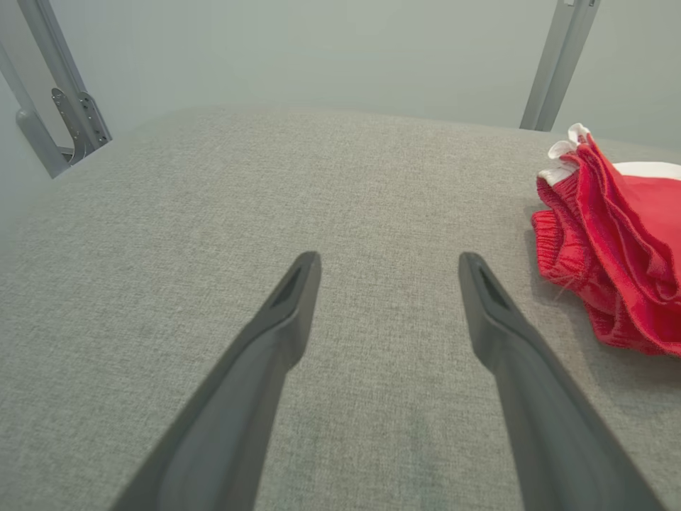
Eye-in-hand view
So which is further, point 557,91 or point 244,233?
point 557,91

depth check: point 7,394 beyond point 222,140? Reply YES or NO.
NO

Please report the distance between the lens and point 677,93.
52.3 cm

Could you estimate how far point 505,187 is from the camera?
26.1 cm

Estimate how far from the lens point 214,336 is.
17.8 cm

